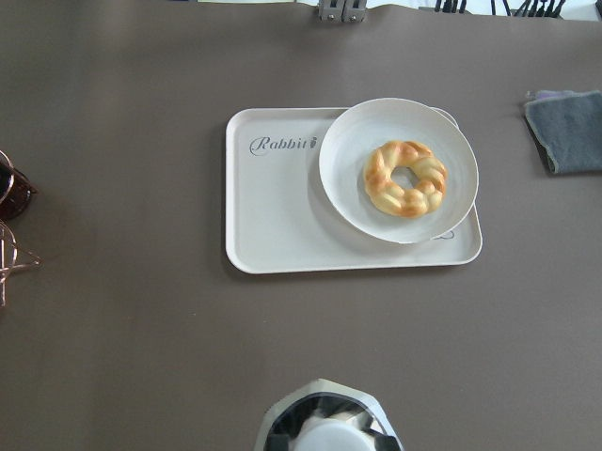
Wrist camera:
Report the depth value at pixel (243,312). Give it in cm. 49.4
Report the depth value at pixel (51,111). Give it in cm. 55.8
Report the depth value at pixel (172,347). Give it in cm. 47.5
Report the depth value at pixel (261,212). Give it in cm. 53.4
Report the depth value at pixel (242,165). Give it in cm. 55.3
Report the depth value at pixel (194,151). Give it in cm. 55.6
